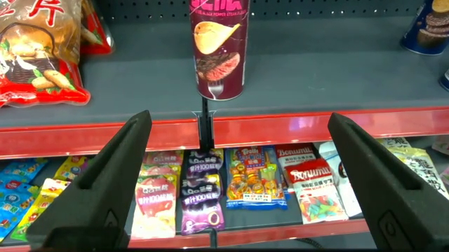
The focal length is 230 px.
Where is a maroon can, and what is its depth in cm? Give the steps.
Location: (219, 45)
Edges: (193, 50), (245, 50)
Apparent size = 245 - 193 = 52 px
Real size ≈ 5.7 cm
Depth = focal length × real size / apparent size = 230 × 5.7 / 52 = 25.2 cm
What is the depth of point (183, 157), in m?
0.688
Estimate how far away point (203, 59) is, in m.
0.258
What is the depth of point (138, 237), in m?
0.556
